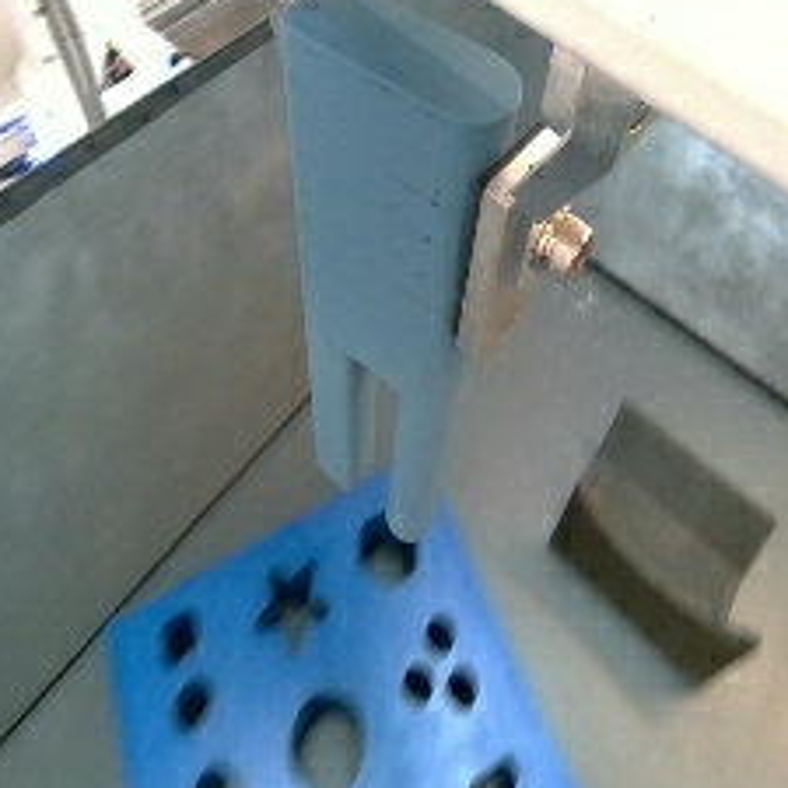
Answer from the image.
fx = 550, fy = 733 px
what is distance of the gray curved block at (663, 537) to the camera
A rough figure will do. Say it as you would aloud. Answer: forty-two centimetres
